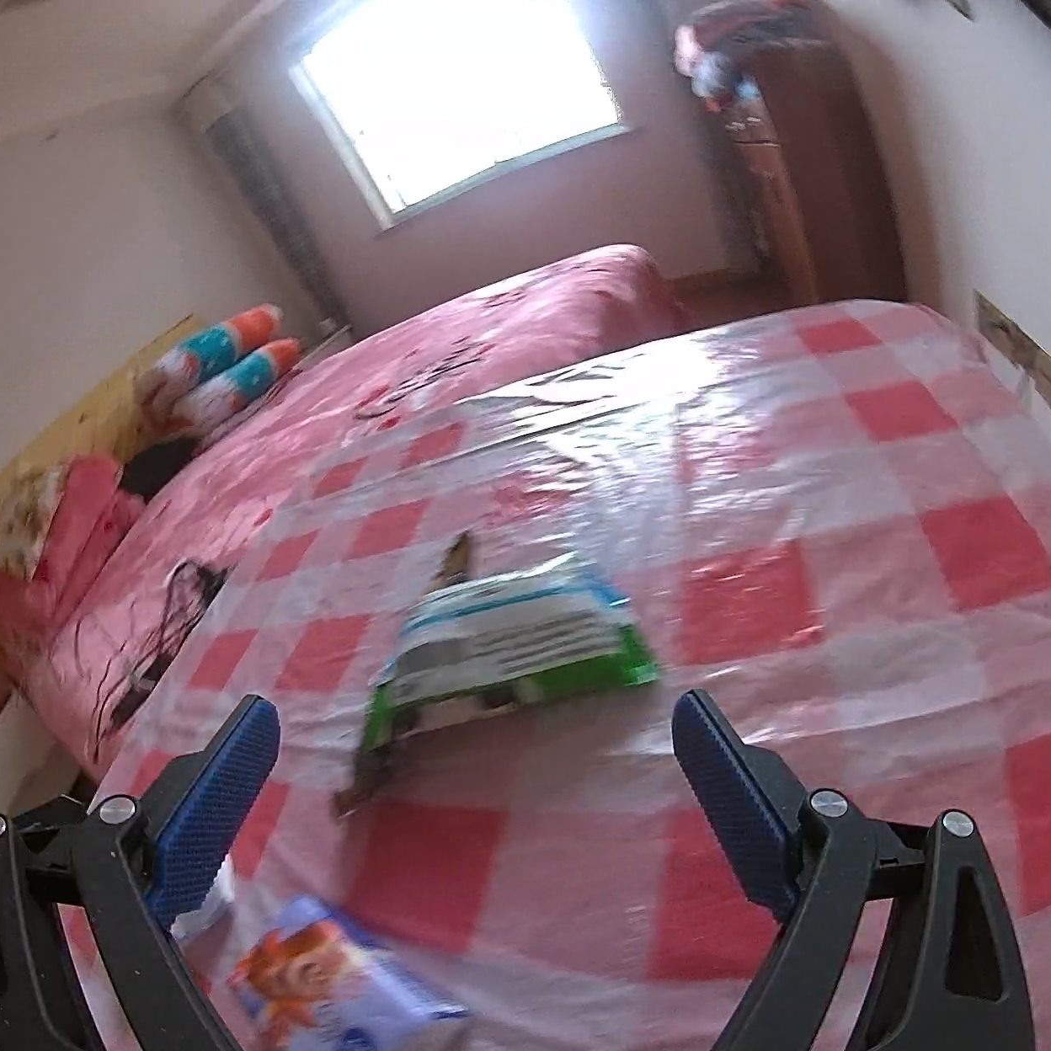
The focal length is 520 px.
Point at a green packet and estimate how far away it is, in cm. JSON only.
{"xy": [519, 658], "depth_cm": 18.6}
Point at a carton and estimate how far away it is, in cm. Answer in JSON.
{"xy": [333, 994], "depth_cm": 11.0}
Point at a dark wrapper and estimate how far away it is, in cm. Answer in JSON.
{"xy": [371, 776], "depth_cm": 19.8}
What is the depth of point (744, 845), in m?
0.072
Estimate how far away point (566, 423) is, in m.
0.362
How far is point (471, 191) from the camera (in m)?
2.149
